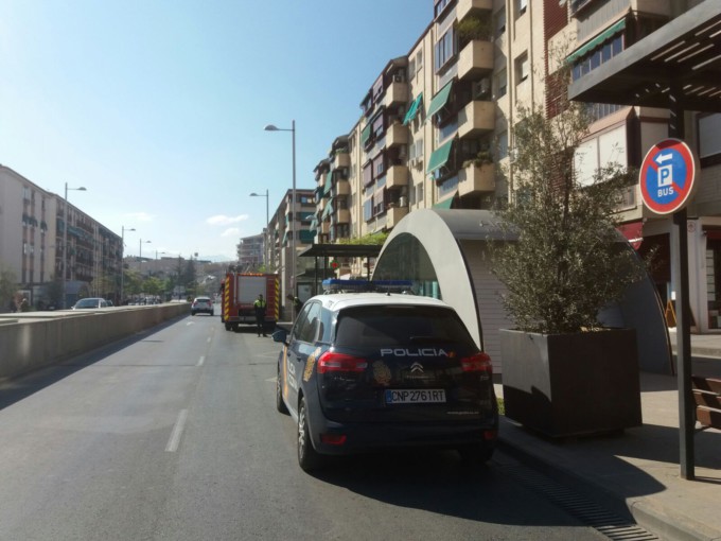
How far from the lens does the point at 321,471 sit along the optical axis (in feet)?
18.3

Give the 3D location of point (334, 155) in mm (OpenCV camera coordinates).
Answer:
(-2766, -12248, 64062)

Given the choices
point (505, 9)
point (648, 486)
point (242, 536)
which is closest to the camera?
point (242, 536)

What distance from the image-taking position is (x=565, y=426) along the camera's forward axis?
6.04 metres

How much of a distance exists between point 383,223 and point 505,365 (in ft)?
125

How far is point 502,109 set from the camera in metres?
28.8

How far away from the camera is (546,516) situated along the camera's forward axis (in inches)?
176

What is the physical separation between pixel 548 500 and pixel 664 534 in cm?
97

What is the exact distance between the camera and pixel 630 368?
6.24 m

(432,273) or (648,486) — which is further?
(432,273)

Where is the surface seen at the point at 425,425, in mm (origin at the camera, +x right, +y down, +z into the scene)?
(552, 1314, 5090)

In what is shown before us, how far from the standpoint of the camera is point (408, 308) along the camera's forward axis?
18.6 feet

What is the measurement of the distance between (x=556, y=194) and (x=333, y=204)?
56.5m

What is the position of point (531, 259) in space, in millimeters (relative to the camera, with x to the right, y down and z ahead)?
(1900, -124, 6676)

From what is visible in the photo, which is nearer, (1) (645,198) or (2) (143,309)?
(1) (645,198)

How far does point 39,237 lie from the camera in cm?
7781

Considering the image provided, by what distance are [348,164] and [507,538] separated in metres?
58.5

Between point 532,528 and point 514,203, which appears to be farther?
point 514,203

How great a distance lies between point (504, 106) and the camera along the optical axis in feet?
93.5

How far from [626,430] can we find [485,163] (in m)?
23.4

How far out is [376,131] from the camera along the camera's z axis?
4722 centimetres

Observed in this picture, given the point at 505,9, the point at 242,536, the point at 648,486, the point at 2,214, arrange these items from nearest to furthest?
the point at 242,536, the point at 648,486, the point at 505,9, the point at 2,214

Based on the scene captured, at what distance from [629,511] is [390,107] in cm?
4193
